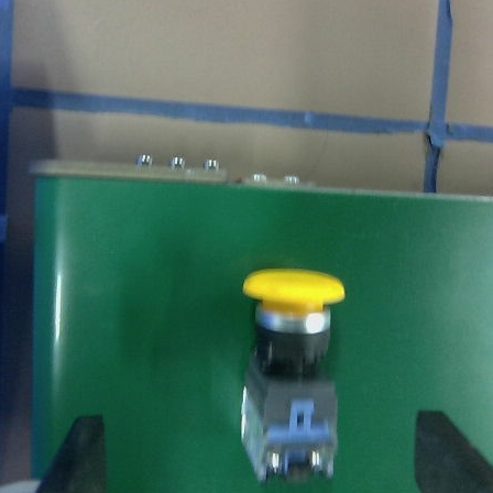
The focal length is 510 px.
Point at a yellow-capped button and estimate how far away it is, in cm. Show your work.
Position in the image: (299, 292)
Opposite edges: (243, 289), (344, 294)
Span in the image = √((344 - 243)² + (294 - 289)²) = 101 px
True span ≈ 4.4 cm
Depth = focal length · true span / span in the image = 510 · 4.4 / 101 = 22.2 cm
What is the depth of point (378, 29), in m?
0.294
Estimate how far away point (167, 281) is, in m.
0.211
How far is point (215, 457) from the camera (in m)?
0.217
